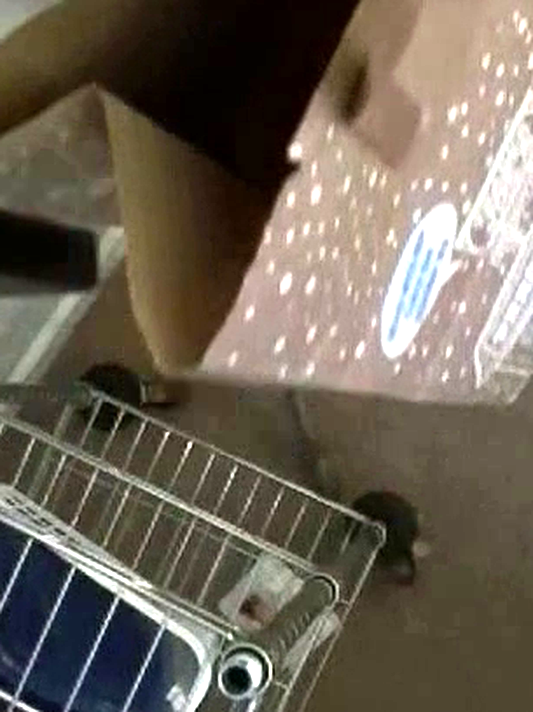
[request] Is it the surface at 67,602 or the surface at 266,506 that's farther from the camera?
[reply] the surface at 266,506
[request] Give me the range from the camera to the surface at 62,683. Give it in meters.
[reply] 0.88 m
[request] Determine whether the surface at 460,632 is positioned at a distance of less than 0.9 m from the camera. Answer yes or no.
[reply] no
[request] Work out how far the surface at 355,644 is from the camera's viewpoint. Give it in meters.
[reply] 1.69 m
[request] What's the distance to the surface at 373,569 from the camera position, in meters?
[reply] 1.68 m
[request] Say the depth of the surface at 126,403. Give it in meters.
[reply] 1.66 m
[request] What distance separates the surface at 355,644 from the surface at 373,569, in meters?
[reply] 0.10 m
